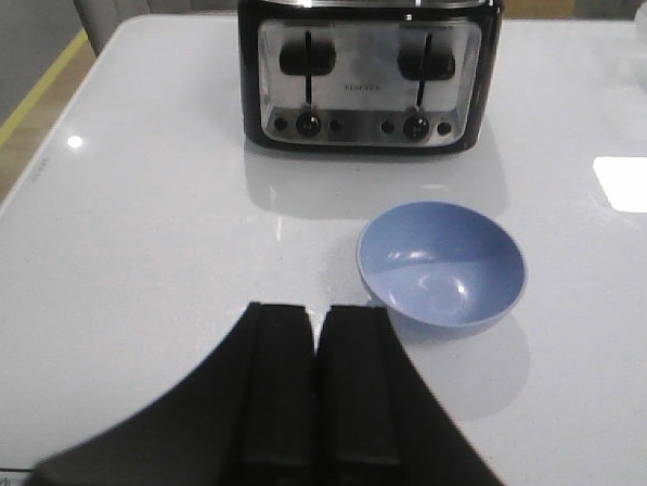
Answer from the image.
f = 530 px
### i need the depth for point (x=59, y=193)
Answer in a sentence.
Point (x=59, y=193) sits 55.8 cm from the camera.

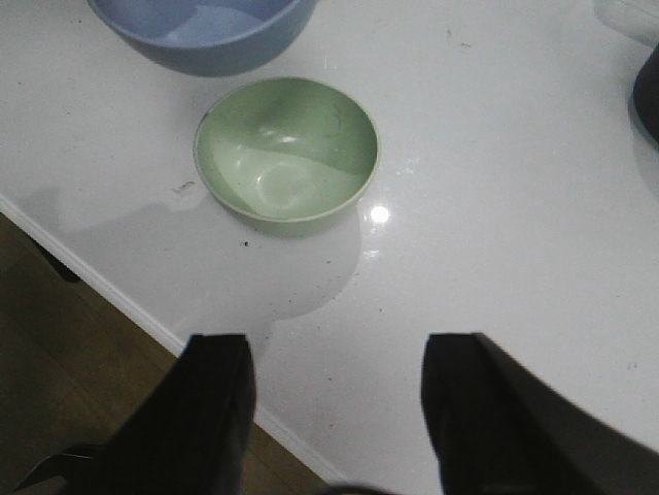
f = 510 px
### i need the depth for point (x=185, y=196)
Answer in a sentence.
Point (x=185, y=196) sits 40.7 cm from the camera.

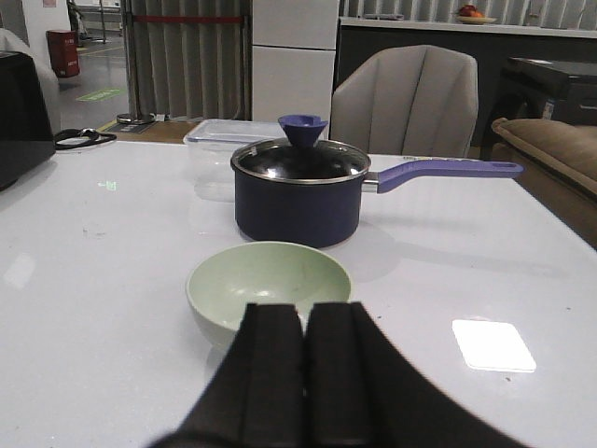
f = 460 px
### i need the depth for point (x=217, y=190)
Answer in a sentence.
Point (x=217, y=190) sits 70.1 cm from the camera.

